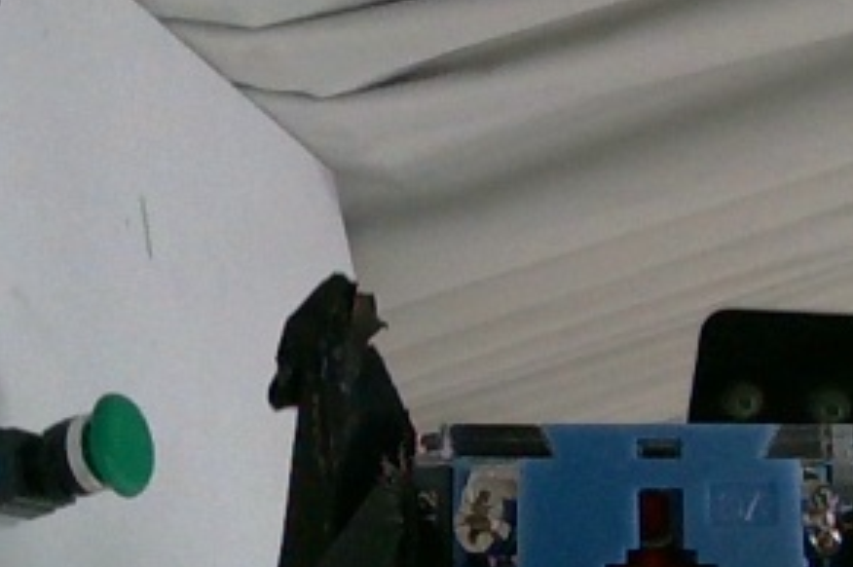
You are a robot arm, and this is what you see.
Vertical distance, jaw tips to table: 0.281 meters.
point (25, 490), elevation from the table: 0.038 meters.
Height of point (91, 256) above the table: 0.000 meters.
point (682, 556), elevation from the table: 0.287 meters.
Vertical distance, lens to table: 0.295 meters.
